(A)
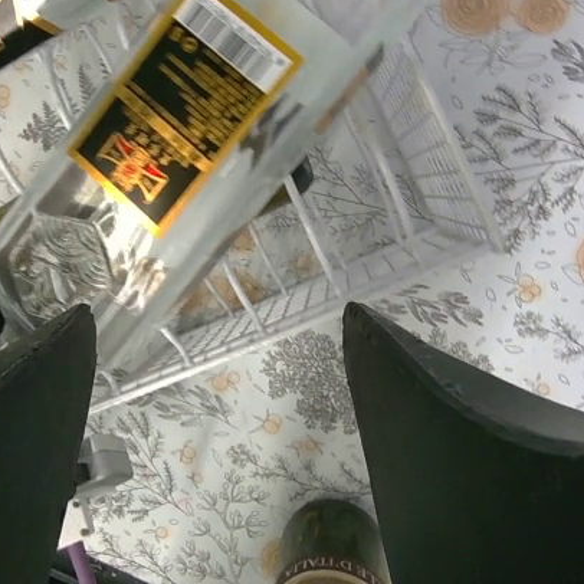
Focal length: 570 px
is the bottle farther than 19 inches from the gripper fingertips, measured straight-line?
No
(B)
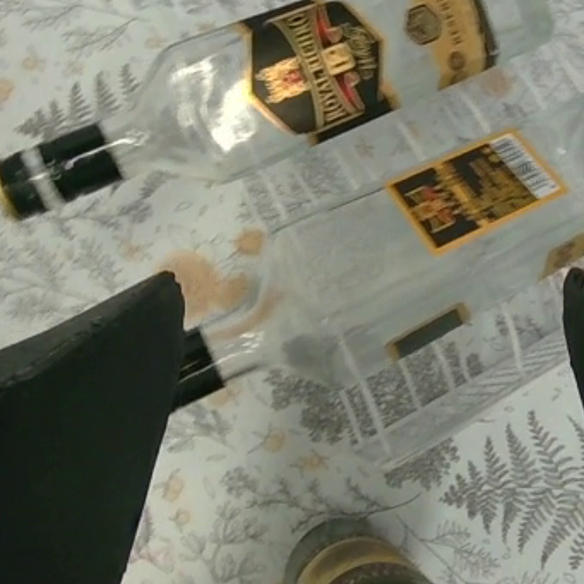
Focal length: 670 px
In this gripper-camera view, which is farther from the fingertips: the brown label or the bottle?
The brown label
